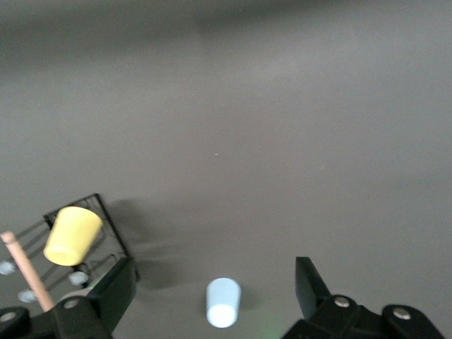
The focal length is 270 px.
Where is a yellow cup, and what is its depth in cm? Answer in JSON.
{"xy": [78, 225], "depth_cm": 48.8}
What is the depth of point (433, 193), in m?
0.59
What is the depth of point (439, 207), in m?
0.60
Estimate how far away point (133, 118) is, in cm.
56.4
